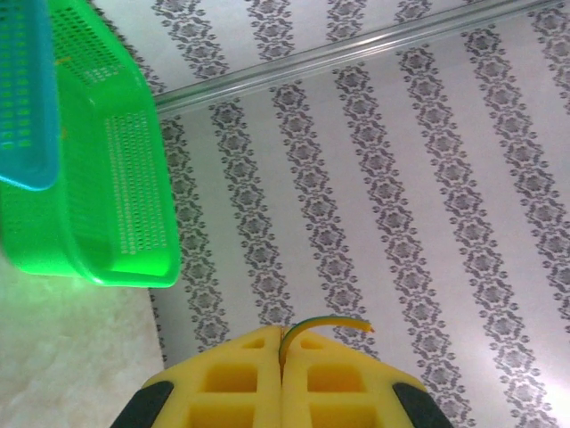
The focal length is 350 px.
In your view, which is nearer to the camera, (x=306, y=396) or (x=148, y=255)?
(x=306, y=396)

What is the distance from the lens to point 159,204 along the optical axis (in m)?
0.565

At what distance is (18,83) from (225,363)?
0.363m

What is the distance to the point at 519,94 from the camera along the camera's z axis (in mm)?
676

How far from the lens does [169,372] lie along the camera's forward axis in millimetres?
68

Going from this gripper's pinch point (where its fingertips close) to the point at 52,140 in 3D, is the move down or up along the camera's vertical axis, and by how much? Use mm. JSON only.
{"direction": "up", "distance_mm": 102}

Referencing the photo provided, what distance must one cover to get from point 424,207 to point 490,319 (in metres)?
0.237

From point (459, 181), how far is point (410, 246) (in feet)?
0.518

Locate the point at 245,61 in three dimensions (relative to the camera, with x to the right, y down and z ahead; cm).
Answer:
(-6.6, -30.4, 68.6)

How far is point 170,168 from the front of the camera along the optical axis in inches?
29.03

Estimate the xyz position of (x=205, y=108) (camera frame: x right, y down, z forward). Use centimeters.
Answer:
(-15.7, -23.0, 74.3)

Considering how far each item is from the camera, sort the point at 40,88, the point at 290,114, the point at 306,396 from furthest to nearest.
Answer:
the point at 290,114
the point at 40,88
the point at 306,396

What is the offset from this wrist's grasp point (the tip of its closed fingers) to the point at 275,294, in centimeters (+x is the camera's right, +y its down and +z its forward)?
(-0.7, 11.8, 59.3)

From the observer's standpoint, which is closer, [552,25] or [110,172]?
[110,172]

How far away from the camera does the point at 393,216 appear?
679mm

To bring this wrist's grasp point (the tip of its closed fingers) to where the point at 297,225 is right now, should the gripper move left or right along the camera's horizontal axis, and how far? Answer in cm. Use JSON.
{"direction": "right", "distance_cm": 3.5}

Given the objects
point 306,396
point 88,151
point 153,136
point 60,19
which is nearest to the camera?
point 306,396

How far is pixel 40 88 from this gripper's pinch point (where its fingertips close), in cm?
34.4

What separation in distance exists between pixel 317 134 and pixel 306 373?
676 millimetres

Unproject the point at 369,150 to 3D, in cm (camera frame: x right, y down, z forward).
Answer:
(17.9, -13.3, 69.8)

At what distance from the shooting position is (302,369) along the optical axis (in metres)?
0.070

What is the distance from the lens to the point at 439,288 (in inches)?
25.81

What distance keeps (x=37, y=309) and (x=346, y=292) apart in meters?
0.492

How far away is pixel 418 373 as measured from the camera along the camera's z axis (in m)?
0.644

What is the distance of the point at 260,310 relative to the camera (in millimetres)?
685

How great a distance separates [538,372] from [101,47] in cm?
90.6

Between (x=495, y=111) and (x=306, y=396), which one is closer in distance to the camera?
(x=306, y=396)
